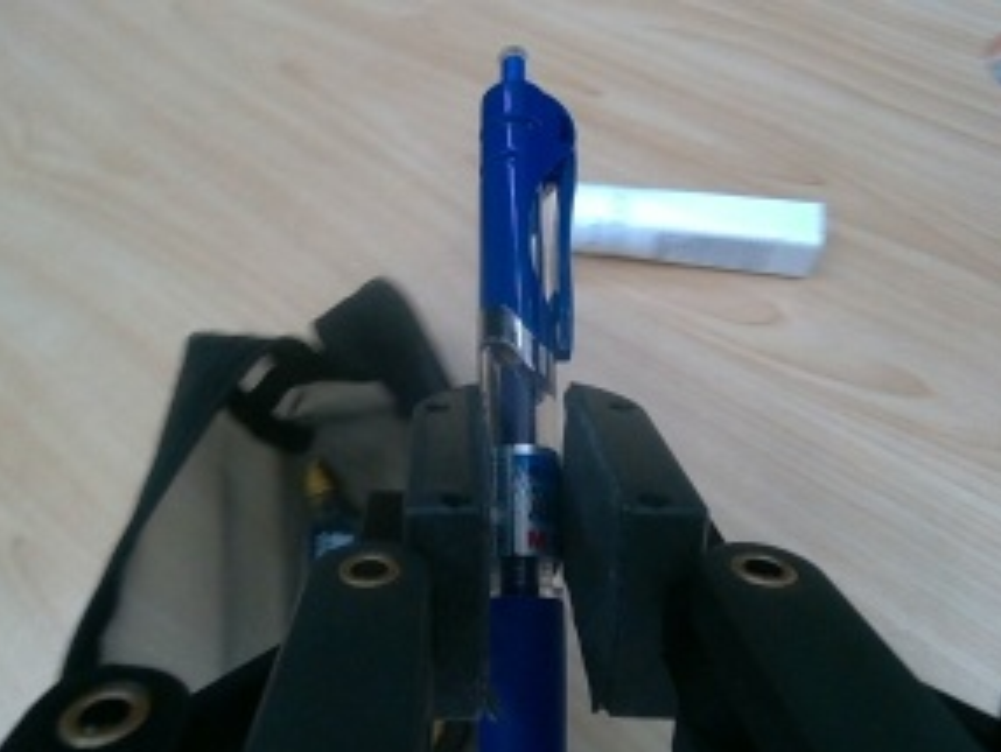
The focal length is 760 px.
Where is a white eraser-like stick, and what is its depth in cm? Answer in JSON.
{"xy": [701, 229], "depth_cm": 25.7}
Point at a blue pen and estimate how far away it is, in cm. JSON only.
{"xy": [523, 351], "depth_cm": 10.8}
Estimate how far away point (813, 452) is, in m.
0.23
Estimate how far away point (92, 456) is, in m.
0.27
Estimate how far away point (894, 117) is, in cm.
29.3
